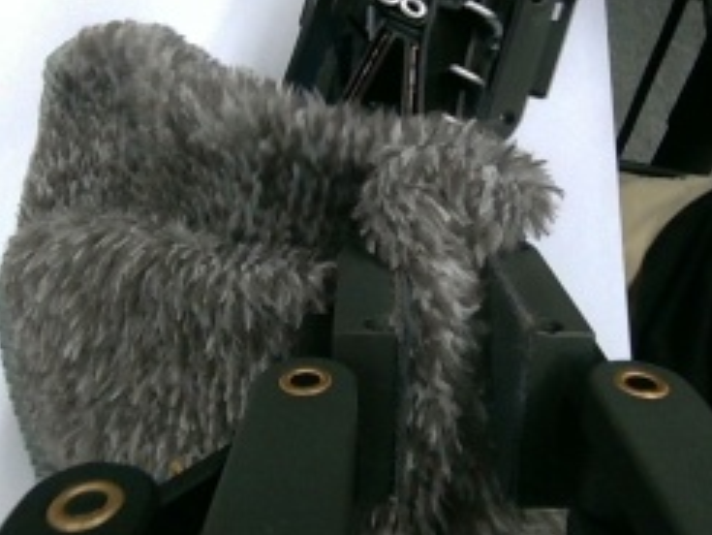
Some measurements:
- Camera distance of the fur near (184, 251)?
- 10.9 cm
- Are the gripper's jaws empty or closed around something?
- closed around something
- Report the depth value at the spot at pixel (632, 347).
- 32.7 cm
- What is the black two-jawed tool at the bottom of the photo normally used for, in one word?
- gripping
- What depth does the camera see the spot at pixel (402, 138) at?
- 10.2 cm
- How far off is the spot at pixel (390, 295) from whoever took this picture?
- 8.4 cm
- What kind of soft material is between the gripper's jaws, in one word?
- fur
